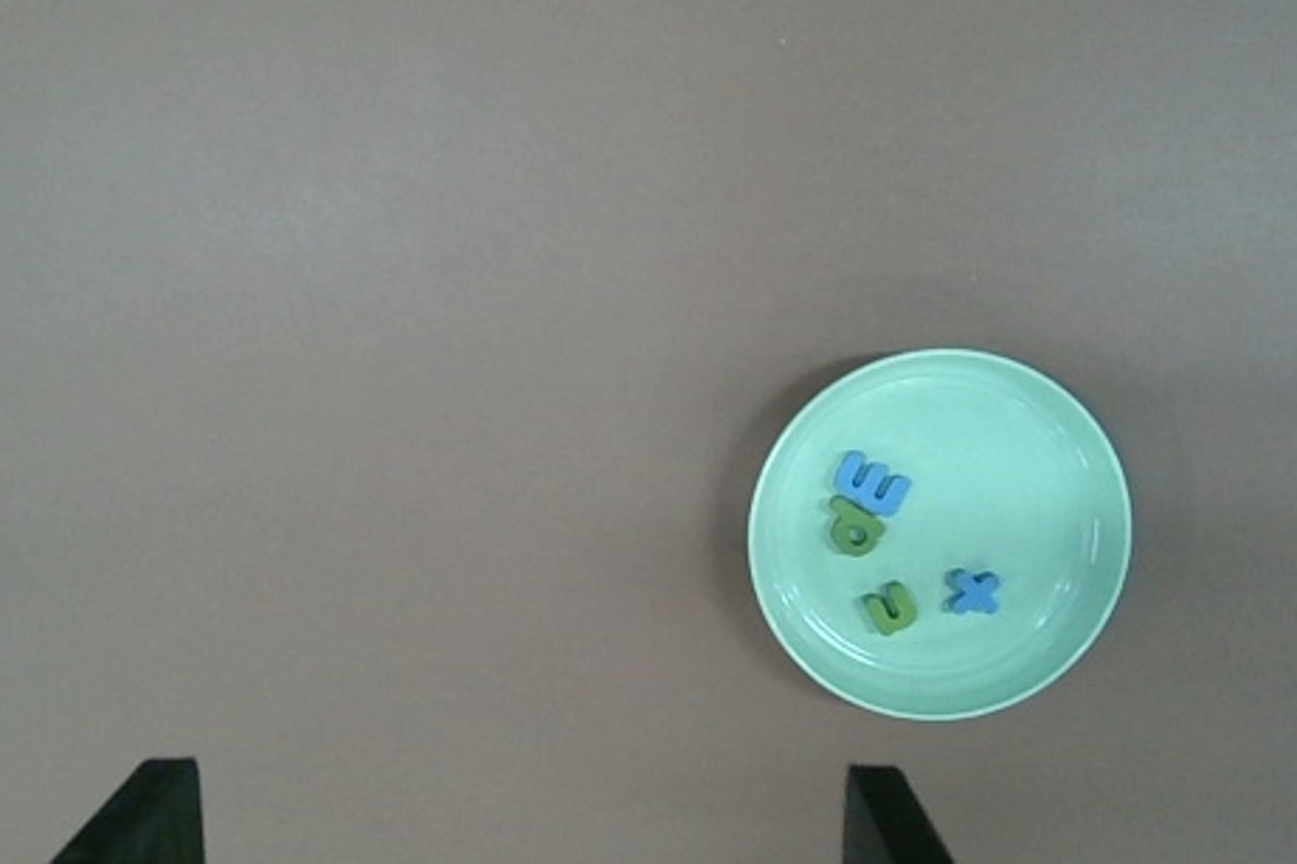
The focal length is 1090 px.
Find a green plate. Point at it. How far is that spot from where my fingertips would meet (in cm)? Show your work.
Where the fingertips would meet: at (522, 826), depth ≈ 16.4 cm
Green plate: at (1036, 477), depth ≈ 58.5 cm
Ahead = object depth − fingertip depth = 58.5 − 16.4 = 42.1 cm
Right of the fingertips ≈ 25.0 cm
Down from the fingertips ≈ -2.9 cm
Distance = √(ahead² + right² + down²) = √(42.1² + 25.0² + (-2.9)²) = 49.0 cm
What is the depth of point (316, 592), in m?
0.621
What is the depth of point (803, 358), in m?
0.591
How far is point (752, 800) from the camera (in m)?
0.623
